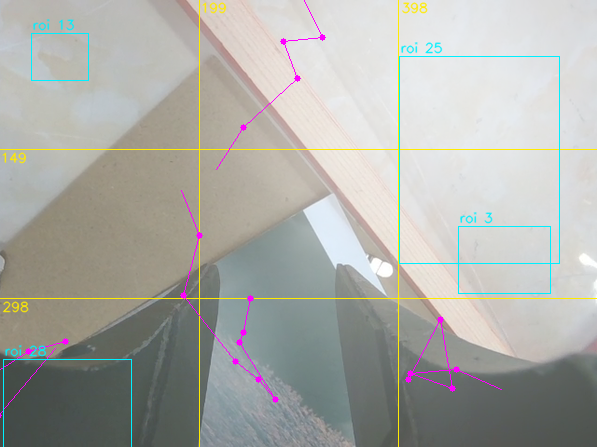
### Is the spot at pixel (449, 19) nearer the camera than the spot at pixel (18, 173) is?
nope

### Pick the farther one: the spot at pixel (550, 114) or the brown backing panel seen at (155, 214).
the spot at pixel (550, 114)

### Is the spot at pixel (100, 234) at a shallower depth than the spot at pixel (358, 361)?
nope

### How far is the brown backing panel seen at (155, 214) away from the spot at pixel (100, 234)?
about 25 millimeters

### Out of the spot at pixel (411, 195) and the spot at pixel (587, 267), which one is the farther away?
the spot at pixel (587, 267)

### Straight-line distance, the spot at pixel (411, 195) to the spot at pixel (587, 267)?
about 123 millimeters

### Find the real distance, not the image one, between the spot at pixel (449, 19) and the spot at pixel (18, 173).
about 201 millimeters

